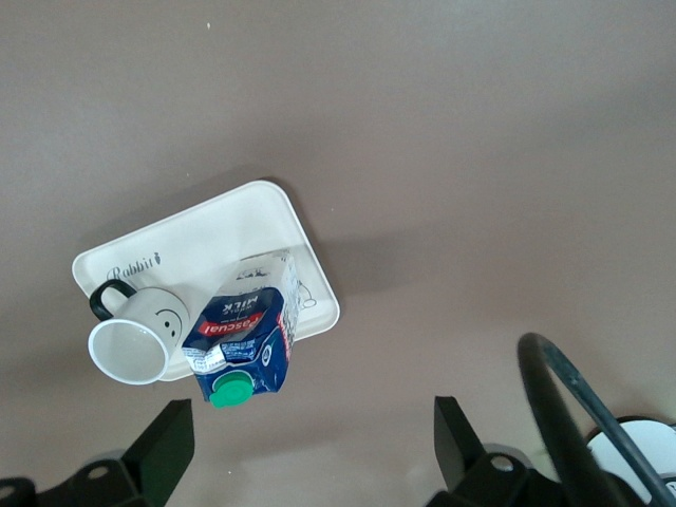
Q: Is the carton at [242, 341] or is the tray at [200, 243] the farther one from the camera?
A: The tray.
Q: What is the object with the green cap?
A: A milk carton
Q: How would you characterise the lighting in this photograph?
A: The lighting is fairly soft, with diffuse shadows falling on the surface around the objects.
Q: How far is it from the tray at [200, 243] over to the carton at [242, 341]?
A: Around 0.221 metres.
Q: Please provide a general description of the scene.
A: Several household items are gathered on a plain, greyish-brown surface, including a white tray with a mug and a blue and white carton on it. Black gripper fingers are visible along the lower edge, and a dark, curved cable and part of a white round object appear at the lower right.
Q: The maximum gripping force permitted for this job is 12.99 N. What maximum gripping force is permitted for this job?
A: 12.99 N
